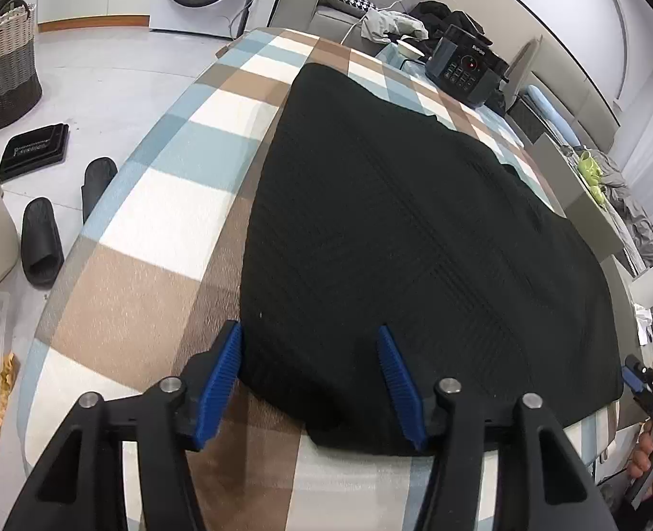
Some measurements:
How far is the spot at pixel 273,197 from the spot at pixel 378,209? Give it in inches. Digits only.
2.9
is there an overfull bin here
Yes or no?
No.
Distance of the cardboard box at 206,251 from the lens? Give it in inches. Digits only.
Cardboard box not found.
